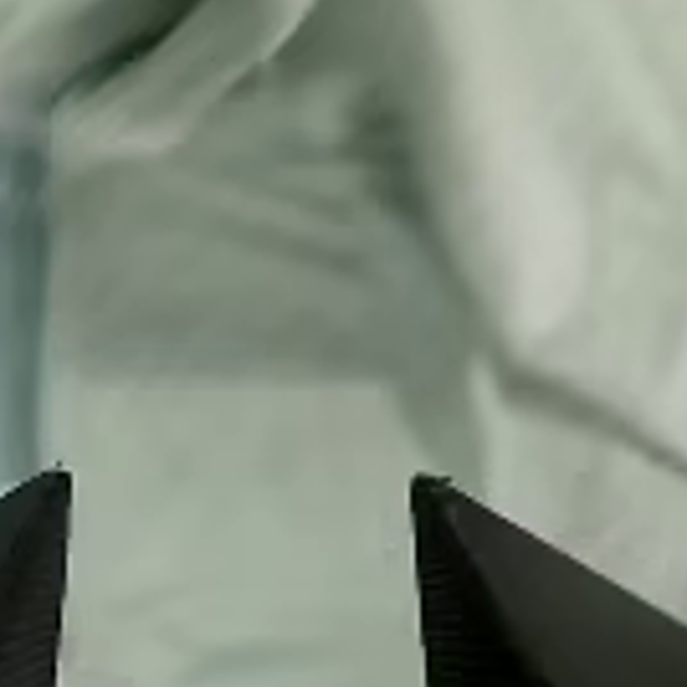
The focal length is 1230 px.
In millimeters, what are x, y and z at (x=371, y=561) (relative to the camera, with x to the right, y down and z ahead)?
(9, 73, 417)

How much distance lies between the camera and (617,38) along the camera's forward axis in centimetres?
42.9

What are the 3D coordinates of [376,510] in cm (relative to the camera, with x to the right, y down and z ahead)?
(1.1, 5.6, 41.4)

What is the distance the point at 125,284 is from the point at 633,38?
0.669 ft

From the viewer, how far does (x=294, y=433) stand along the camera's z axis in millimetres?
389

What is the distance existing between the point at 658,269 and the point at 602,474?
0.261 feet

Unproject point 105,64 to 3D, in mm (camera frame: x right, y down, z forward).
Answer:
(-64, -76, 329)

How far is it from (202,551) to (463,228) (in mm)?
136

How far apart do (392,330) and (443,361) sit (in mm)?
25

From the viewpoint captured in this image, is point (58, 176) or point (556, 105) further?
point (556, 105)

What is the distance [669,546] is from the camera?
503mm

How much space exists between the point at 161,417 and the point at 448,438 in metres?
0.111

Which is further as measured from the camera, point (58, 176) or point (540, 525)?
point (540, 525)

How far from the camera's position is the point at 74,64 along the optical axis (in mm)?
324

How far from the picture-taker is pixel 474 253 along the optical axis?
415 millimetres

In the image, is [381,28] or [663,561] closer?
[381,28]

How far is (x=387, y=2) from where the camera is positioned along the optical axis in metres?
0.376

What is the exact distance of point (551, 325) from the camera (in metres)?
0.442

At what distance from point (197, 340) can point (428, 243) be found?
8.8 cm

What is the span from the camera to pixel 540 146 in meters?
0.421

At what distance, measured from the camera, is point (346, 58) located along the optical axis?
37.2 centimetres
